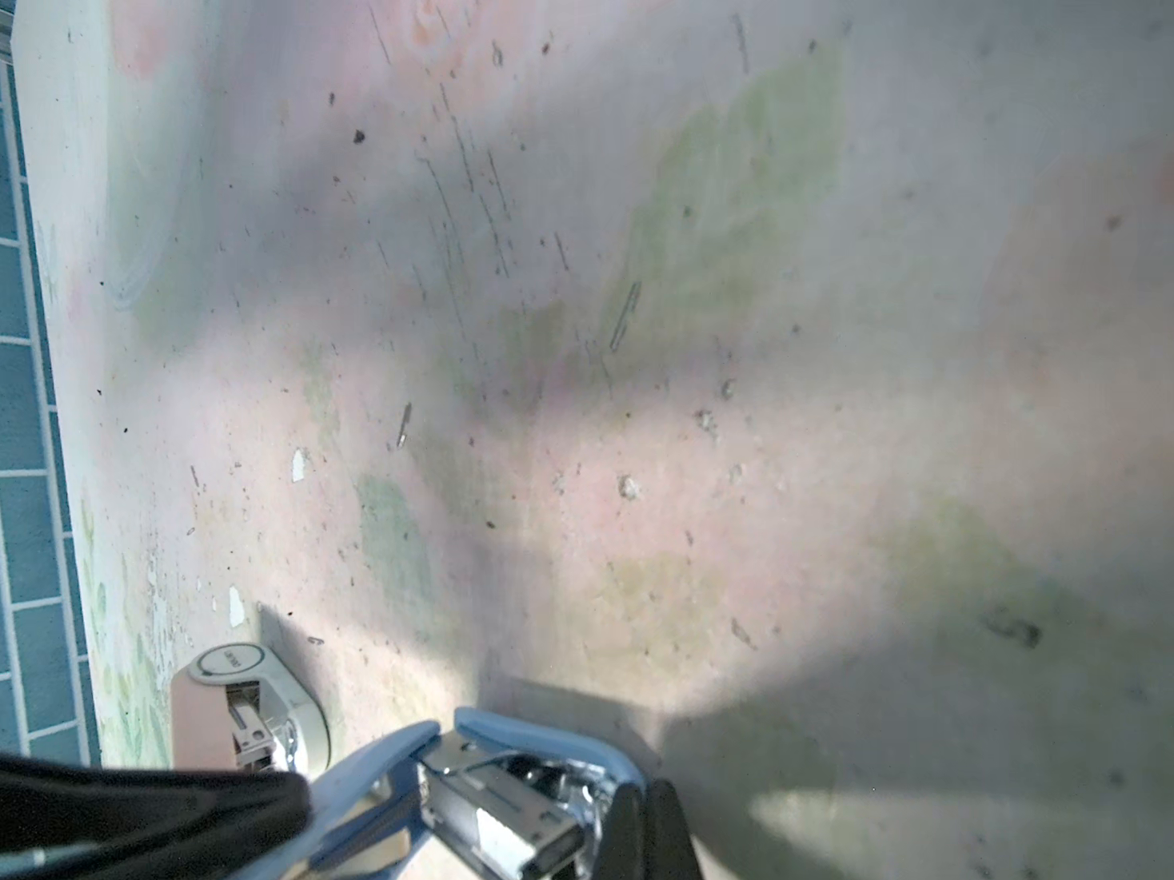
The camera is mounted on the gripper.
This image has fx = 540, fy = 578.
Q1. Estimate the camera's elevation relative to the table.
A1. approx. 7.8 centimetres

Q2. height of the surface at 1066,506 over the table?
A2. approx. 0.0 centimetres

